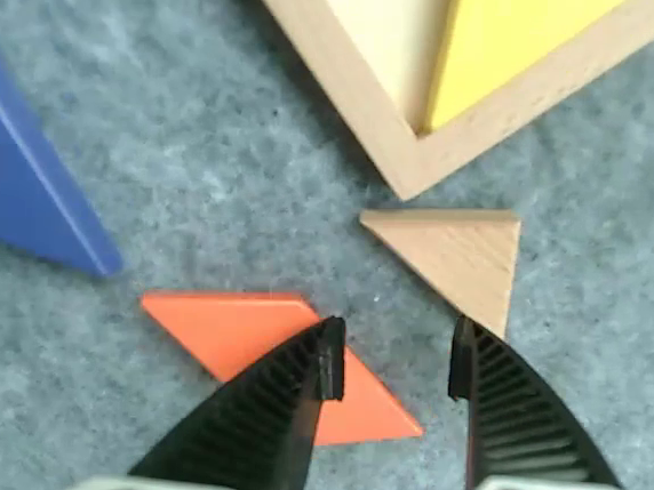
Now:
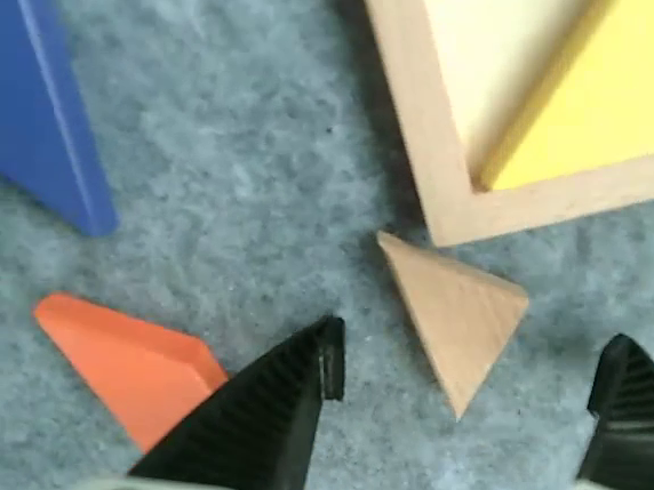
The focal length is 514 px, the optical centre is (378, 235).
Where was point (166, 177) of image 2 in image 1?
[151, 206]
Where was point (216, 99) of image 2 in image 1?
[169, 119]
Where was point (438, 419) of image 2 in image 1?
hidden
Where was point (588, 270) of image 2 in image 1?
[559, 158]
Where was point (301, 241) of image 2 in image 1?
[284, 224]
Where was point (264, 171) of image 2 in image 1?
[232, 171]
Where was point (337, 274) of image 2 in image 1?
[327, 245]
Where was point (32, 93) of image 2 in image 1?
[13, 162]
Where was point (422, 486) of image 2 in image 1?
hidden
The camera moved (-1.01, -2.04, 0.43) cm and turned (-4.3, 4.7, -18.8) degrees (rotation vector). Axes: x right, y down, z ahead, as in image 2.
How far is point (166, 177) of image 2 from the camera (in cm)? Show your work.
Same point in image 1: (151, 206)
Lens distortion: small
Without the rotation = (151, 206) rotated by (4.3, -4.7, 18.8) degrees = (125, 83)
Shift in y = 83 - 177 = -94 px
Pixels from centre = 83 - 235 = -152 px
Depth = (focal length * move down - pixels from centre * move ahead) / shift = (514 * (-2.04) - (-152) * 0.43) / (-94) = (-1048.56 - (-65.36)) / (-94) = -983.2 / (-94) = 10.5 cm
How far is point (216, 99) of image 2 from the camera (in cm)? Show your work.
Same point in image 1: (169, 119)
Lens distortion: small
Without the rotation = (169, 119) rotated by (4.3, -4.7, 18.8) degrees = (172, 1)
Shift in y = 1 - 99 = -98 px
Pixels from centre = 1 - 235 = -234 px
Depth = (focal length * move down - pixels from centre * move ahead) / shift = (514 * (-2.04) - (-234) * 0.43) / (-98) = (-1048.56 - (-100.62)) / (-98) = -947.94 / (-98) = 9.7 cm
